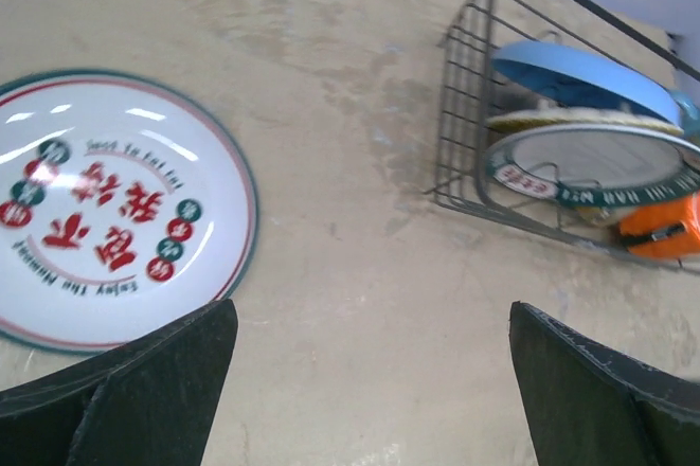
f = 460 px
- Left or right: which direction should I push the blue plate seen at (576, 77) to widen its gap from the photo's centre line?
A) right
B) left
- A
- Suppose a robot drags the blue plate seen at (576, 77) a little to the left. Relative to the image, is that toward the centre or away from the centre?
A) toward the centre
B) away from the centre
- A
